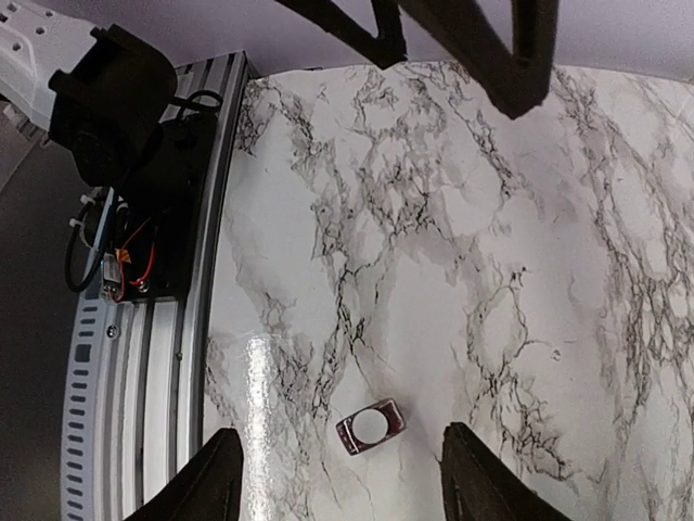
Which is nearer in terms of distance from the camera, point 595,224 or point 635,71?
point 595,224

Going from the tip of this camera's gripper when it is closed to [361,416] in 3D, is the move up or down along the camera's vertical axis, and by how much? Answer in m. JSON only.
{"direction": "down", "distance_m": 0.027}

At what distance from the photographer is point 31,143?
39.2 cm

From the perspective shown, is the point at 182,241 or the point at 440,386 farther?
the point at 182,241

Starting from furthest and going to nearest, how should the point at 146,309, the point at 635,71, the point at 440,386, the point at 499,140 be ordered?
the point at 635,71 → the point at 499,140 → the point at 146,309 → the point at 440,386

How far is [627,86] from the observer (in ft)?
1.056

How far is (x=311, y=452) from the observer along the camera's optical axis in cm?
20.7

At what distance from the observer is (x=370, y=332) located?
0.778 feet

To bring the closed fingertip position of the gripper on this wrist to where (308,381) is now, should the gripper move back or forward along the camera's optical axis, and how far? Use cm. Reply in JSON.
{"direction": "forward", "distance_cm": 13.4}

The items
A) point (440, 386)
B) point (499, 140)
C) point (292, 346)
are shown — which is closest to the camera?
point (440, 386)

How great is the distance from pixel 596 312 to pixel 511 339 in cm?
7.2

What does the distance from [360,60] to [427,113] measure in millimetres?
137

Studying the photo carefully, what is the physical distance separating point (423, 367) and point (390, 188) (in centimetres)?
13.8

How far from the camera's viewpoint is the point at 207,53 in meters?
0.410

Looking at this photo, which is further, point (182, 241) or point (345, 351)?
point (182, 241)

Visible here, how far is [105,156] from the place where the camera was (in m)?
0.200

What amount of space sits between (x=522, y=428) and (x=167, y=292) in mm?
260

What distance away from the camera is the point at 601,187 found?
0.265 m

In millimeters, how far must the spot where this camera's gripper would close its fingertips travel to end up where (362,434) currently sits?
88

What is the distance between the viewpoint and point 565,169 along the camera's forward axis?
10.89 inches

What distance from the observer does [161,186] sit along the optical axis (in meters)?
0.264

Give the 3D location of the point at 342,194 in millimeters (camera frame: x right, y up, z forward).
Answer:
(3, 49, 289)

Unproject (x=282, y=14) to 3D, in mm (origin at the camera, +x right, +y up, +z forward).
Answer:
(-63, 276, 362)

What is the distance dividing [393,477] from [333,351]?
0.289 feet

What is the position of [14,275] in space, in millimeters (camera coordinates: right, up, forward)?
(-352, -19, 301)

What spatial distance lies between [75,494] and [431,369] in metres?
0.287

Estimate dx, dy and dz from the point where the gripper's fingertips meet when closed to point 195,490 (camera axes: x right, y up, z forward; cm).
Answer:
(-3.6, -0.5, -1.9)
